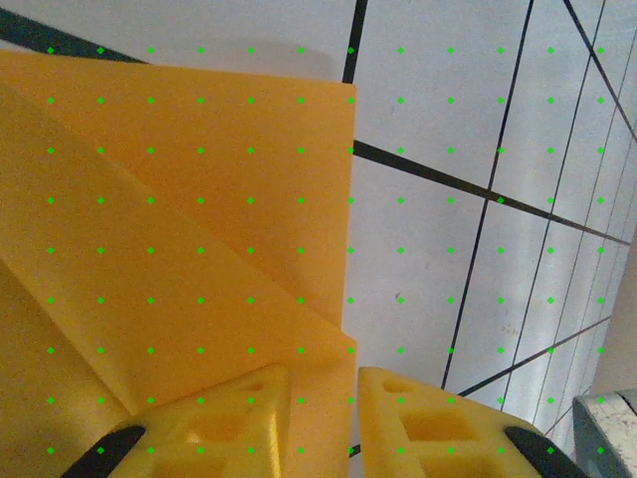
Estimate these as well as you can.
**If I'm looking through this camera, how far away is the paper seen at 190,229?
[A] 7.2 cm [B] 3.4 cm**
[A]

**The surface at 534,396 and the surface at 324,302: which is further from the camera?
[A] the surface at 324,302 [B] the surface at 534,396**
[B]

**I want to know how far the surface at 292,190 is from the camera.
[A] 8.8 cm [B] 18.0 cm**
[A]

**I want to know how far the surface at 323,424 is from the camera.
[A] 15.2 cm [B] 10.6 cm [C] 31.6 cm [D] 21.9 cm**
[B]

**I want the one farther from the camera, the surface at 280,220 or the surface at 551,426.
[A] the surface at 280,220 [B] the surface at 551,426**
[B]

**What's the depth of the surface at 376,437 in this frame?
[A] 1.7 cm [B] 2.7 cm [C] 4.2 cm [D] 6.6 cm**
[D]

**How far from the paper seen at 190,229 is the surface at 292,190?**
2.5 cm

